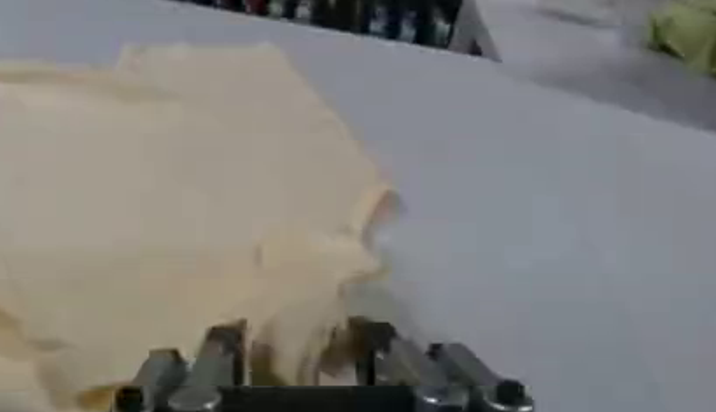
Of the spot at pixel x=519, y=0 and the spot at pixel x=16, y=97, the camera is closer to the spot at pixel x=16, y=97.
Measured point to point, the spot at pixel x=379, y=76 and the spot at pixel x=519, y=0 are 506 millimetres apart.
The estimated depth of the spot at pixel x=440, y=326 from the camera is 332 millimetres.
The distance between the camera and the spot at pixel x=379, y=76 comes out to 615 millimetres.
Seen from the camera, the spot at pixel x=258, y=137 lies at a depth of 451 millimetres.
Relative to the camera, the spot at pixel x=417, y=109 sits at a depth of 567 millimetres.
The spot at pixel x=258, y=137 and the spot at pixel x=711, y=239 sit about 357 millimetres from each other.
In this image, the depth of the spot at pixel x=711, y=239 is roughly 476 millimetres.
